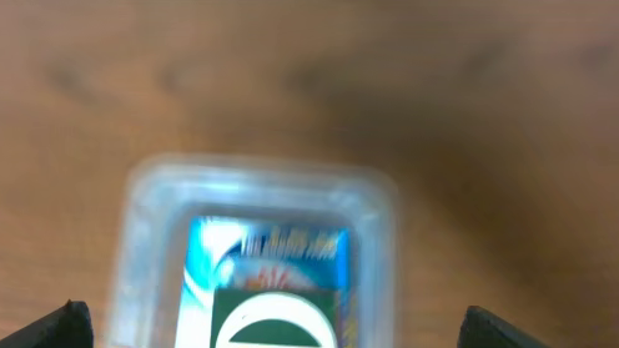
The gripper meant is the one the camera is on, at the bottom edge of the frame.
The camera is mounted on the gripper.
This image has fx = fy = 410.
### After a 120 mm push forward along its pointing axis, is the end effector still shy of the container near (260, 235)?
yes

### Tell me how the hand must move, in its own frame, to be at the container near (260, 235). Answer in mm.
left: 11 mm, down: 69 mm, forward: 161 mm

